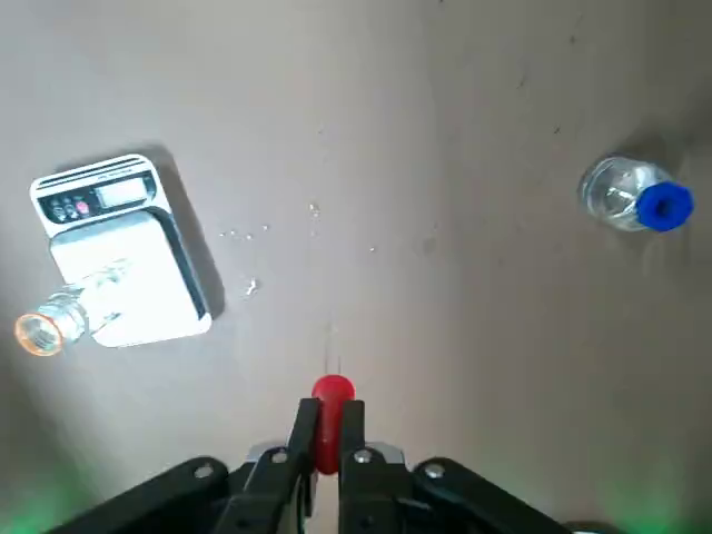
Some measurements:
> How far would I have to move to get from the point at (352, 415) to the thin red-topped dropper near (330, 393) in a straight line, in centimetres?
About 2 cm apart.
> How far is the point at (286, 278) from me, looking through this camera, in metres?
0.48 m from the camera.
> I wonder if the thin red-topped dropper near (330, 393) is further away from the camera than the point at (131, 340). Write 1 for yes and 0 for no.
0
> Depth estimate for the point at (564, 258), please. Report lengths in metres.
Its depth is about 0.44 m.
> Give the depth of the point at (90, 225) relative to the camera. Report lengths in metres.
The camera is 0.46 m from the point at (90, 225).
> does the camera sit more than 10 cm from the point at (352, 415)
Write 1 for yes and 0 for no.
1
